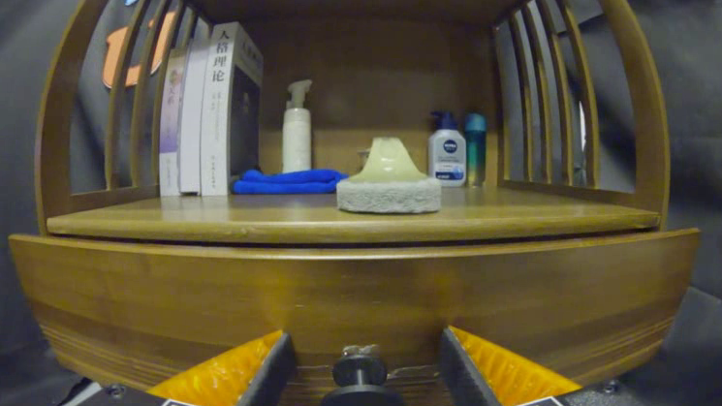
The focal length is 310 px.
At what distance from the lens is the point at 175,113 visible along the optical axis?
0.347 meters

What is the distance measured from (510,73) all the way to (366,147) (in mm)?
304

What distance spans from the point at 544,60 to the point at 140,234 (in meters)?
0.526

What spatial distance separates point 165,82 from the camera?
1.119 feet

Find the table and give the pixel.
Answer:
[202, 224]

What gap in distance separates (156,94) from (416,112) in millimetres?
420

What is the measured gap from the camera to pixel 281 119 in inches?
20.19

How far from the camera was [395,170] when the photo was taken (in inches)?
8.45

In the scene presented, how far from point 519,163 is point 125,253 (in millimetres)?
531

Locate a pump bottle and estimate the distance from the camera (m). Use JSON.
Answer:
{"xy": [297, 127], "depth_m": 0.471}

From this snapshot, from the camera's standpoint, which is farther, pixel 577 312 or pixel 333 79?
pixel 333 79

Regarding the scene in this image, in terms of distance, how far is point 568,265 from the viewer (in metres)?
0.145

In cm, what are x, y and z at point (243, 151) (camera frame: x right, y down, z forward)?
(-17.4, -8.8, 43.5)

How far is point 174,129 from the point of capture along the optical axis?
35.0 centimetres

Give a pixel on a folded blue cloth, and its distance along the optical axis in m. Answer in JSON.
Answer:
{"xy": [287, 181], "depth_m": 0.380}

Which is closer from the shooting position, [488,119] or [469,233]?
[469,233]

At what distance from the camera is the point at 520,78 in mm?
413

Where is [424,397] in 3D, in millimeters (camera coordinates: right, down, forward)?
(38, 134, 149)

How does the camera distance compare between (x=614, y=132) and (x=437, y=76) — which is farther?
(x=614, y=132)

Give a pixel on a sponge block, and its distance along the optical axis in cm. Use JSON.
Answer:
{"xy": [389, 195], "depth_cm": 19.7}

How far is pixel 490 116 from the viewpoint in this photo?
20.57 inches
